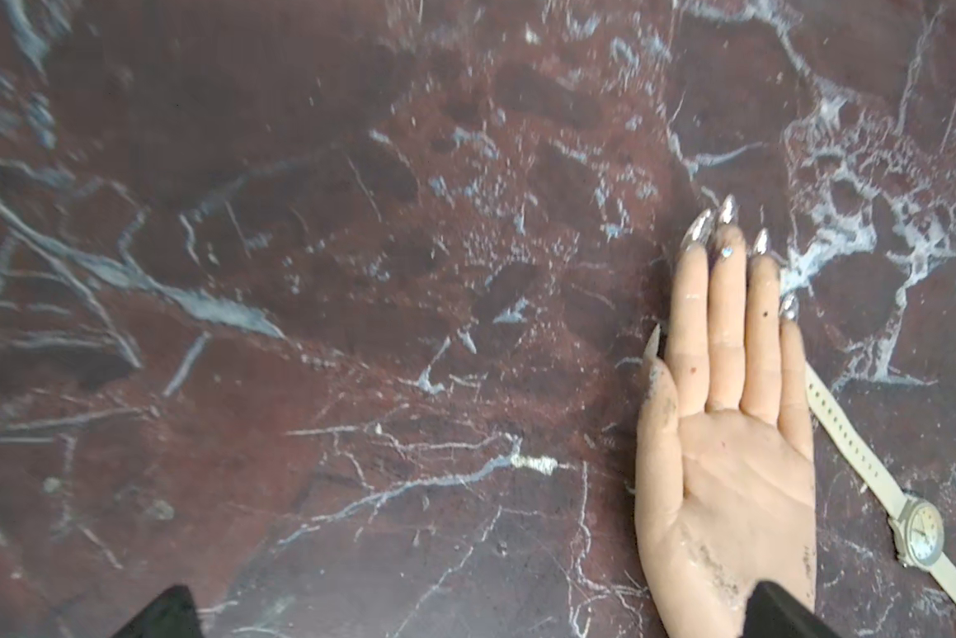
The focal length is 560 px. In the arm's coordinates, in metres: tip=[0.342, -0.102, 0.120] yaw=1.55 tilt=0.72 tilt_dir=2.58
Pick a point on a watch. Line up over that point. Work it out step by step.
Watch: pixel (921, 531)
Spot straight below the gripper: (341, 488)
Offset right in the image ≈ 0.303 m
Offset up in the image ≈ -0.042 m
Image right, in the arm's axes = (cos(yaw), sin(yaw)) = (cos(1.55), sin(1.55)) = (0.021, 1.000)
Image up, in the arm's axes = (-sin(yaw), cos(yaw)) = (-1.000, 0.021)
Move = offset right × image right + offset up × image up = 0.303 × (0.021, 1.000) + (-0.042) × (-1.000, 0.021) = (0.048, 0.302) m
Target = tip + move = (0.342, -0.102) + (0.048, 0.302) = (0.390, 0.200) m
Distance to move = √(0.048² + 0.302²) = 0.306 m
Lined up before the move (within 0.02 m)? 0.306 ≥ 0.02, so no
